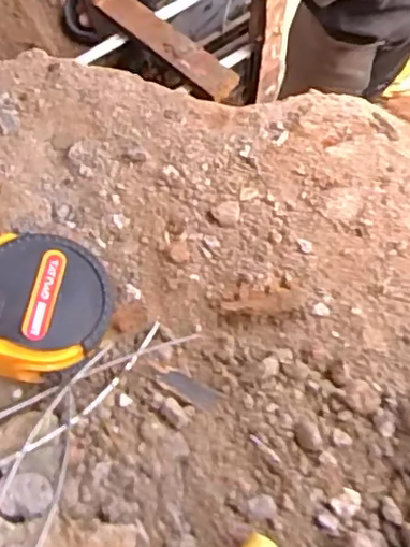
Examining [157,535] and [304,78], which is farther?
[304,78]

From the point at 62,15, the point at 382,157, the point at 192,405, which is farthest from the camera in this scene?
the point at 62,15

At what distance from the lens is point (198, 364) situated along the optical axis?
1.178 feet

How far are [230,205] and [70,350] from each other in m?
0.147

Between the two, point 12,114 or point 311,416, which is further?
point 12,114

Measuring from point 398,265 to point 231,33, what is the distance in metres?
0.678

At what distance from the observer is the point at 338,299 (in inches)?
15.07

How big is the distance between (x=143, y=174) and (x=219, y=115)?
0.234ft

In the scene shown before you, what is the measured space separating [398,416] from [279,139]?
19.1cm

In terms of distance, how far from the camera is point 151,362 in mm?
353

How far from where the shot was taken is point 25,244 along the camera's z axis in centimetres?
32.6

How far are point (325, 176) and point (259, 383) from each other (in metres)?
0.149

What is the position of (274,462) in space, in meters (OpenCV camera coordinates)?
(0.033, 0.090, 0.331)

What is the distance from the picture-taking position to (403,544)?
315mm

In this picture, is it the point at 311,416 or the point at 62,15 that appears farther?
the point at 62,15

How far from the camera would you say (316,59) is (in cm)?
64.1

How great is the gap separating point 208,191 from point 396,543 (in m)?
0.216

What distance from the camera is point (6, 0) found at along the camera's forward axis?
3.428 ft

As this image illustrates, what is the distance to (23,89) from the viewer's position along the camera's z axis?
1.515 feet

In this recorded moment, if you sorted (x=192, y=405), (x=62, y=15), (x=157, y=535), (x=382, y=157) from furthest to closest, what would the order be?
(x=62, y=15)
(x=382, y=157)
(x=192, y=405)
(x=157, y=535)

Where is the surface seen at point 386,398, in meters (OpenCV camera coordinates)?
(0.091, 0.062, 0.350)

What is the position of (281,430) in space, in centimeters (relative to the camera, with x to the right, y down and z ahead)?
(3.7, 7.6, 33.9)

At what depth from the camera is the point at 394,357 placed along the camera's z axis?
0.367 m
